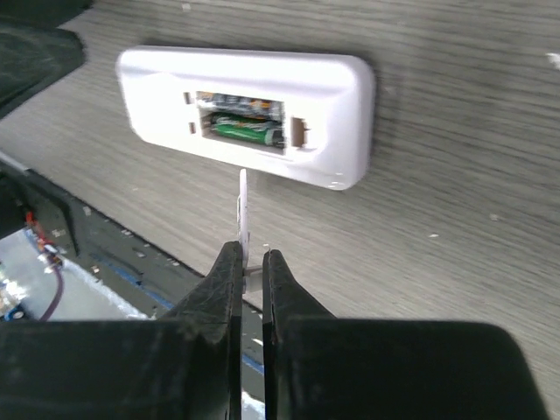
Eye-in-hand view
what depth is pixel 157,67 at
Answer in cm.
Approximately 16.6 cm.
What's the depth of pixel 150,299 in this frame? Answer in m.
Approximately 0.338 m.
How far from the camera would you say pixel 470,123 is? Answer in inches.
Approximately 5.0 in.
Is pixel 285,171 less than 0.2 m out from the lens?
Yep.
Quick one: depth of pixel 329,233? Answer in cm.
Approximately 18.4 cm.
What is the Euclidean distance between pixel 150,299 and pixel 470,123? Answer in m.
Approximately 0.300 m.
